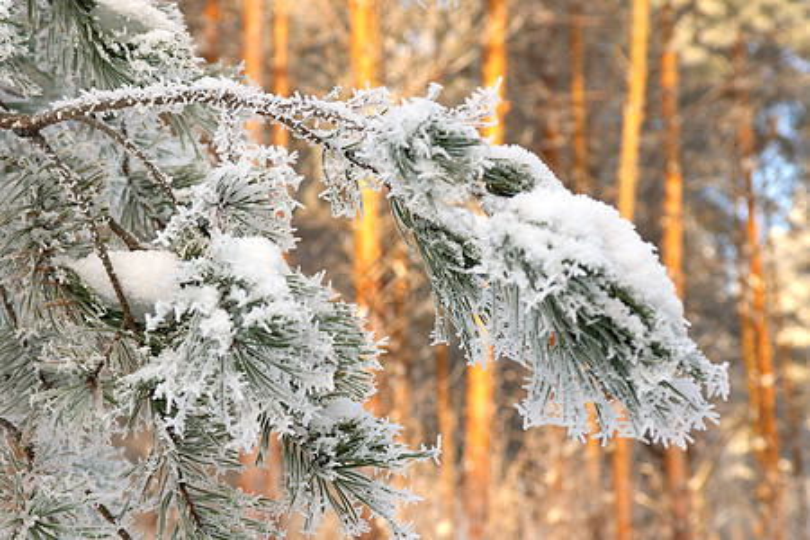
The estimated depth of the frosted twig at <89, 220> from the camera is 77 centimetres.
